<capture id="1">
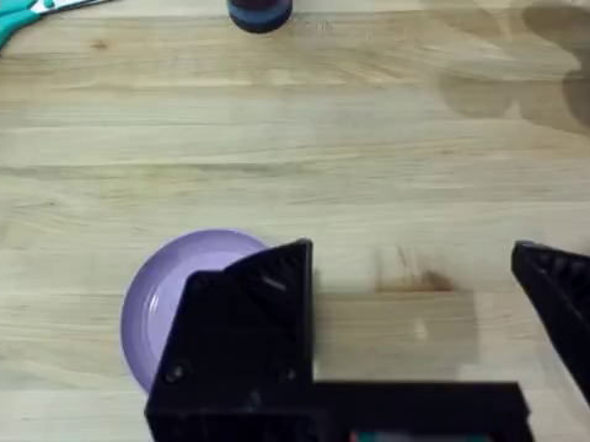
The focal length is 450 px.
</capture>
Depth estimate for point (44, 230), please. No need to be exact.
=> I'd say 49cm.
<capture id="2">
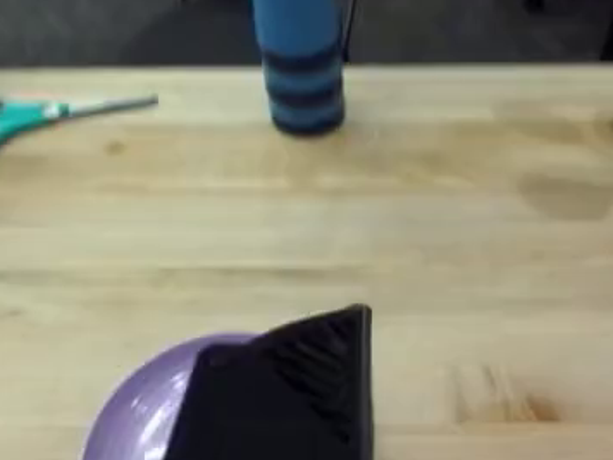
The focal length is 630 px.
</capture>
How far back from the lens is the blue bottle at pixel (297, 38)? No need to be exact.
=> Looks like 57cm.
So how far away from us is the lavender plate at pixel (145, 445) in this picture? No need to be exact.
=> About 44cm from the camera.
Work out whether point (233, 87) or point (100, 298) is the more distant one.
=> It's point (233, 87).
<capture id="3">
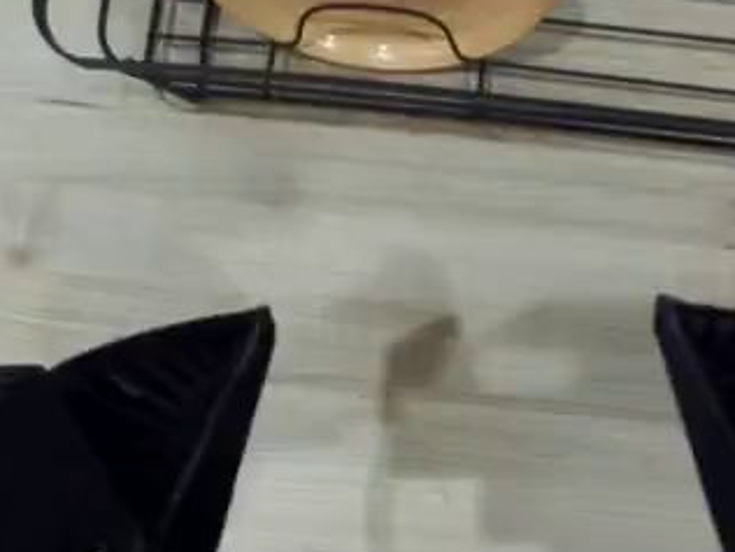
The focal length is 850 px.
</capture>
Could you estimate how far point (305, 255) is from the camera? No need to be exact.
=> It's 45cm away.
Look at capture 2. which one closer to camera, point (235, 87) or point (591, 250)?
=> Point (591, 250) is nearer.
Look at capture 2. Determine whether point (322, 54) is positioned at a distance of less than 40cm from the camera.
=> No.
